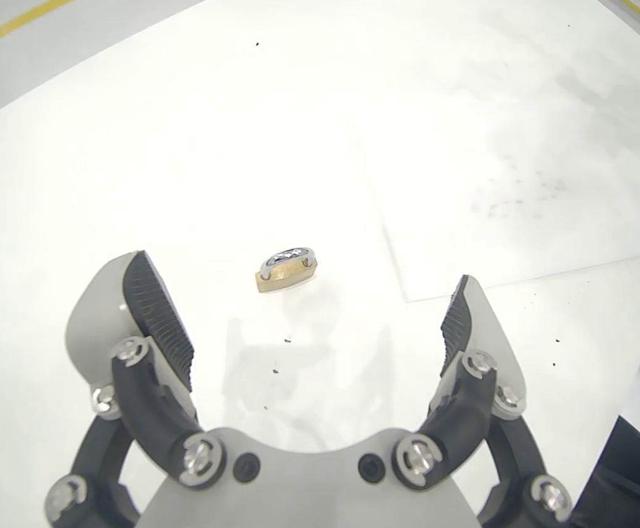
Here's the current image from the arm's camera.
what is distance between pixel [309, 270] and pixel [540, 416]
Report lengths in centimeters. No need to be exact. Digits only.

23

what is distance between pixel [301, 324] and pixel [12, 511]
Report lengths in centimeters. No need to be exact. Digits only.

23

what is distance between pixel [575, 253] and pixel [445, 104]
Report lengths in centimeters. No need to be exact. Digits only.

20

